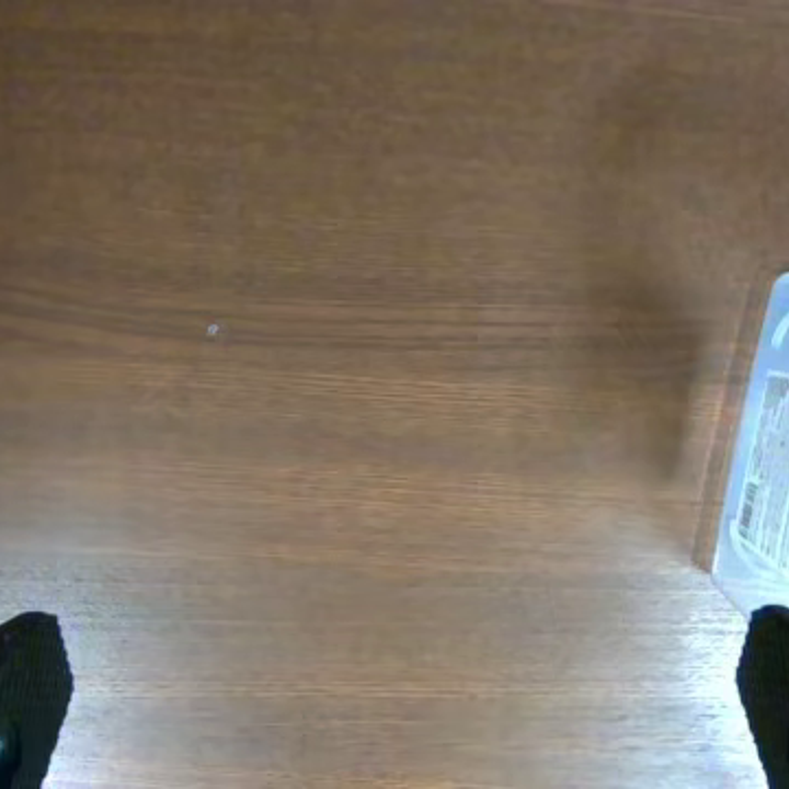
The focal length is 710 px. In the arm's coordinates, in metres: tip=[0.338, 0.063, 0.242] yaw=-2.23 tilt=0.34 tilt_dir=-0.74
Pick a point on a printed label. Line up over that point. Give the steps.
Printed label: pixel (781, 505)
Spot straight below the gripper: (395, 403)
Offset right in the image ≈ 0.161 m
Offset up in the image ≈ -0.032 m
Image right, in the arm's axes = (cos(yaw), sin(yaw)) = (cos(-2.23), sin(-2.23)) = (-0.612, -0.790)
Image up, in the arm's axes = (-sin(yaw), cos(yaw)) = (0.790, -0.612)
Move = offset right * image right + offset up * image up = 0.161 * (-0.612, -0.790) + (-0.032) * (0.790, -0.612) = (-0.124, -0.108) m
Goal = tip + move = (0.338, 0.063) + (-0.124, -0.108) = (0.214, -0.045) m
Distance to move = sqrt((-0.124)^2 + (-0.108)^2) = 0.164 m
Lined up to begin with (within 0.02 m)? 0.164 >= 0.02, so no
